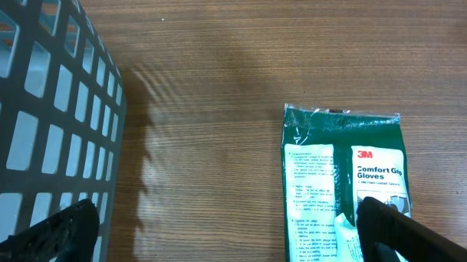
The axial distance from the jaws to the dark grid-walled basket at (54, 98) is 6.4 cm.
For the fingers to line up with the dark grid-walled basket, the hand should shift 10.0 cm left.
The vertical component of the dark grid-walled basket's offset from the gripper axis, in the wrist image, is 2.3 cm up.
